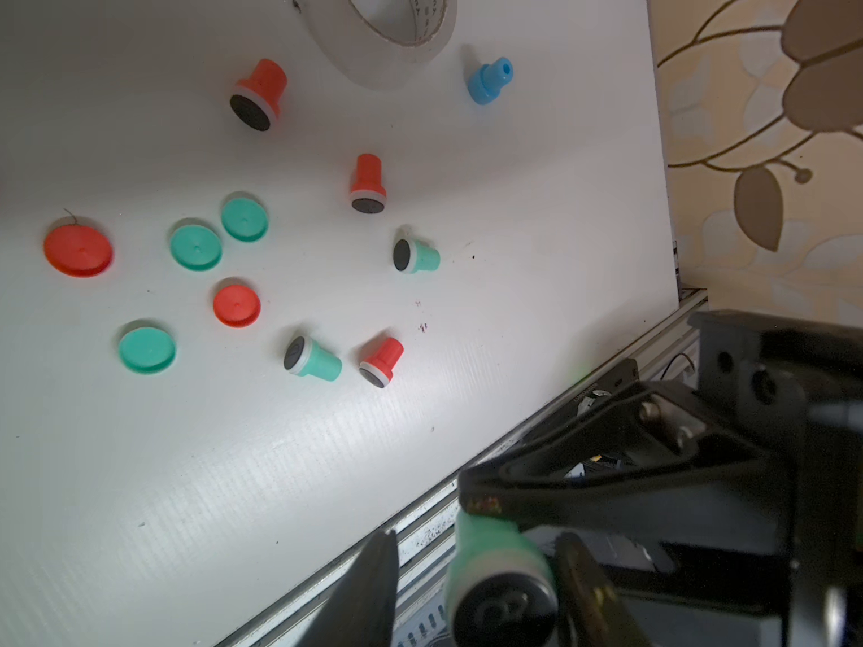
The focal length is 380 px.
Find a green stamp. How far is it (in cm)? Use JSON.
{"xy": [492, 562], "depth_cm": 8.4}
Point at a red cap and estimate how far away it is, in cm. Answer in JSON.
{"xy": [238, 304], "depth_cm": 25.0}
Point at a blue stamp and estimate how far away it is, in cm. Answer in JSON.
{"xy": [488, 78], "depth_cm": 31.5}
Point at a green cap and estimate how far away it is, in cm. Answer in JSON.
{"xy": [196, 246], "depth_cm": 23.4}
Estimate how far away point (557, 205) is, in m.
0.404
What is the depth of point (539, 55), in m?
0.371
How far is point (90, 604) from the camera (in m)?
0.225
